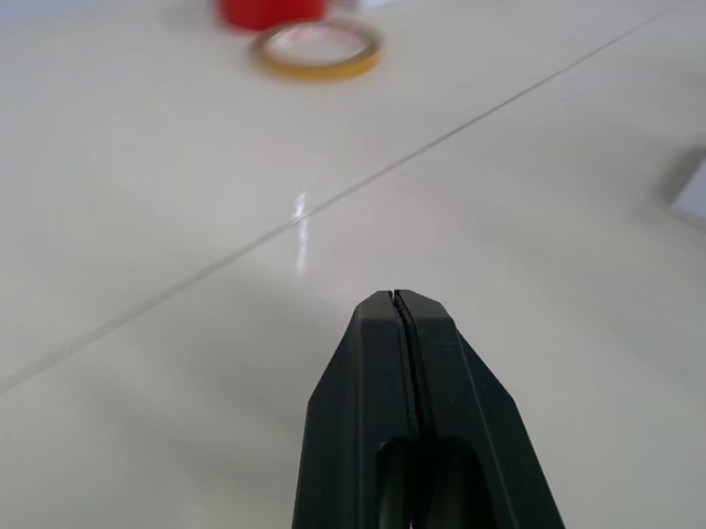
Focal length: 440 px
- pixel <97, 366> camera range (inches): 7.0
- pixel <366, 343> observed depth (inches): 2.8
- measured depth of pixel <505, 392> (inches): 2.6
- estimated depth of pixel <343, 186> (inches): 10.3
- pixel <404, 390> observed depth (inches): 2.5
